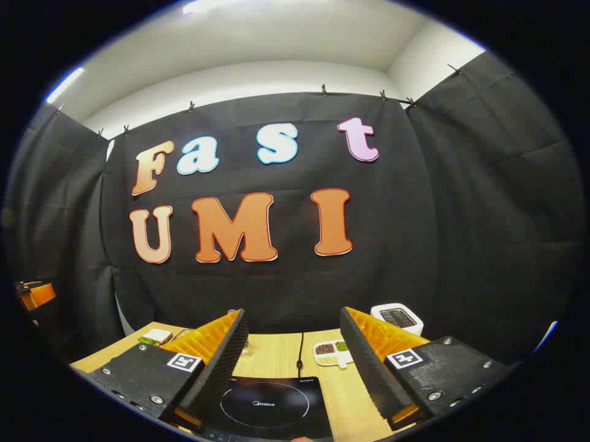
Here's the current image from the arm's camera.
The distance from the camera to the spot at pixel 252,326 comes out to 0.763 m.
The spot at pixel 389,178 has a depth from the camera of 0.825 m.
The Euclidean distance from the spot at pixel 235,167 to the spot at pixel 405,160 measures 0.827 m.
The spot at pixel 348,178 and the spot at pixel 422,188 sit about 0.399 m from each other.
